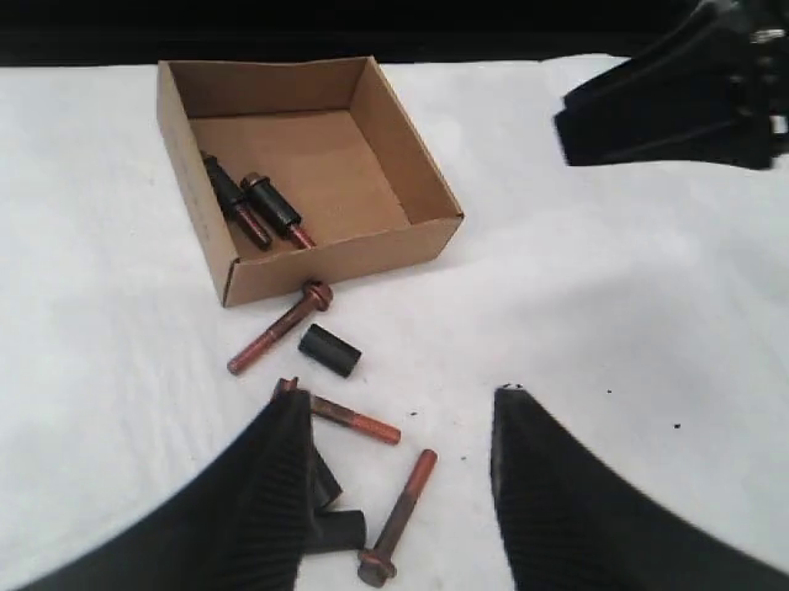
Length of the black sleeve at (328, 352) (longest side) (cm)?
The real-world length of the black sleeve at (328, 352) comes to approximately 3.4 cm.
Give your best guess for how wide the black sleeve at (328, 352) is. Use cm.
The real width of the black sleeve at (328, 352) is roughly 1.7 cm.
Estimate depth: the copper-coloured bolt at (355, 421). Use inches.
The camera sees the copper-coloured bolt at (355, 421) at a depth of 12.9 in.
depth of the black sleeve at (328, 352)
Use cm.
Looking through the camera, the black sleeve at (328, 352) is about 34.2 cm away.
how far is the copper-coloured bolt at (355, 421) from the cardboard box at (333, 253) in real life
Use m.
Between the cardboard box at (333, 253) and the copper-coloured bolt at (355, 421), the distance is 0.095 m.
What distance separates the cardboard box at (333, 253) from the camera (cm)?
The cardboard box at (333, 253) sits 34.9 cm from the camera.
